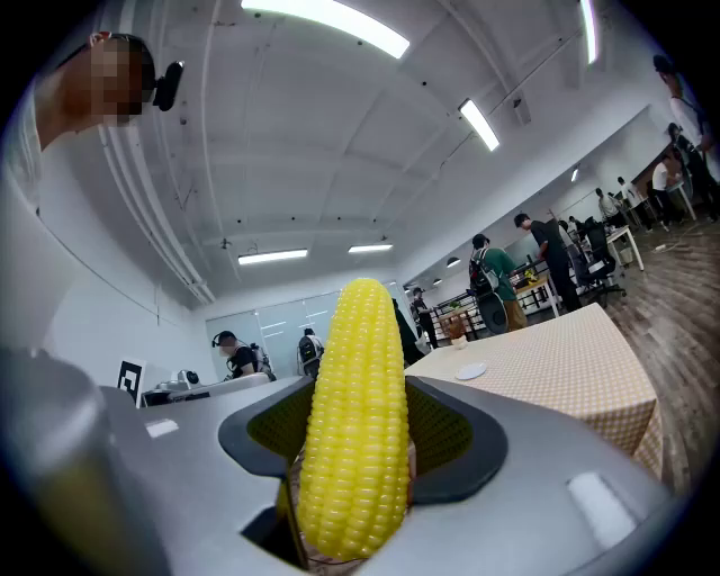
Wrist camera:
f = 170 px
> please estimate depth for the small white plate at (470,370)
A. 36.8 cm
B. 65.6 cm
B
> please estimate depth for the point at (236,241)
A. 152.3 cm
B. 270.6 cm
B
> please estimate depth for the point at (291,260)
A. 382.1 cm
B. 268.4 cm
A
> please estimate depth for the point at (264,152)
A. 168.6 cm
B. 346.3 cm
A
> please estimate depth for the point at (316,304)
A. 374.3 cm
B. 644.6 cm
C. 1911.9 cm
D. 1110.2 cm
A
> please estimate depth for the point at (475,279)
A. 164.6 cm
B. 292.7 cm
A
